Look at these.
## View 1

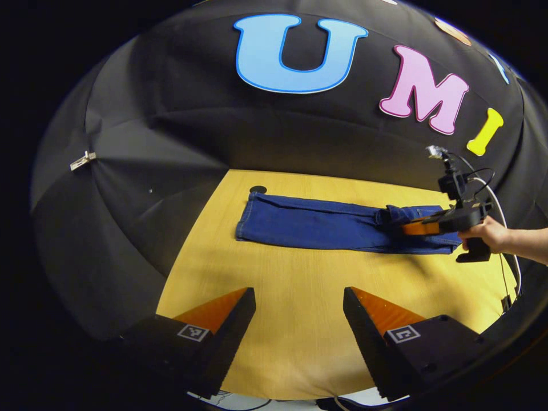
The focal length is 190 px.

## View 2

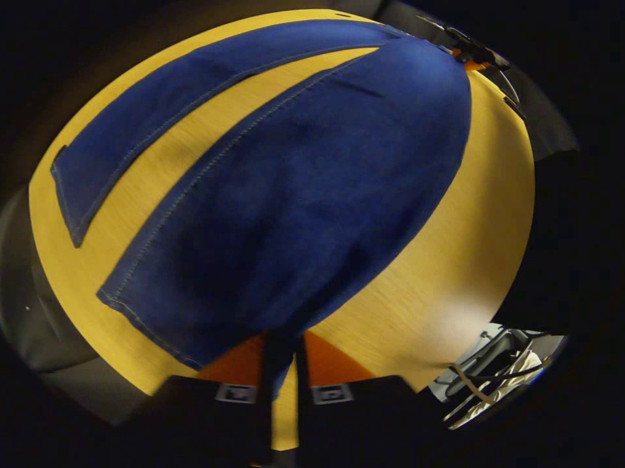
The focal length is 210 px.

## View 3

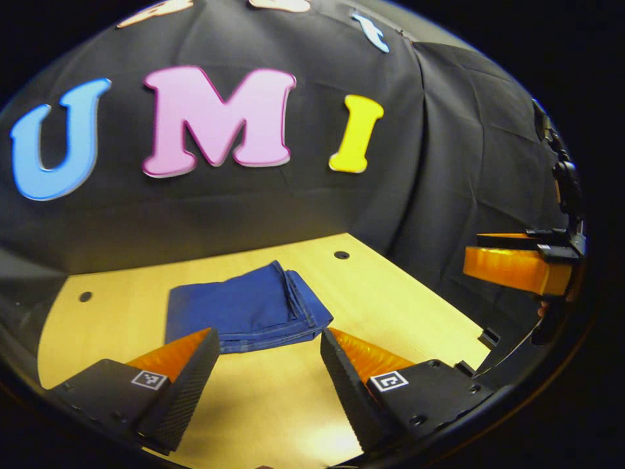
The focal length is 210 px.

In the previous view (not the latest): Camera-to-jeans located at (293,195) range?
about 14.1 cm
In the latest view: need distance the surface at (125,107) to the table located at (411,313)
about 88.1 cm
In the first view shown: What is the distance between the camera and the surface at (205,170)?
about 61.0 cm
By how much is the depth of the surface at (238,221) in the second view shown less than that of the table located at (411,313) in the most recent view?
33.1 cm
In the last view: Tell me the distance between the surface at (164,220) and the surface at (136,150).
about 22.1 cm
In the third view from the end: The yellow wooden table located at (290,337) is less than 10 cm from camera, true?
no
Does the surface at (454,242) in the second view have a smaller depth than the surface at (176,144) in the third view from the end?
yes
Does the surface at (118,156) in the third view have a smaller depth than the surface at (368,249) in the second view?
no
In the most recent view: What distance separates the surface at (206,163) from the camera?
about 41.3 cm
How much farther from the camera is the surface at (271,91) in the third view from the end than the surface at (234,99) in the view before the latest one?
23.9 cm
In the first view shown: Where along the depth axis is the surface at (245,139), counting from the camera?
about 52.6 cm
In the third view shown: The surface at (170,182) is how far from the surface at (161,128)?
about 15.1 cm
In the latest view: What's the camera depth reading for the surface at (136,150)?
about 29.7 cm
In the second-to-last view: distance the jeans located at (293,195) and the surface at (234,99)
about 12.7 cm
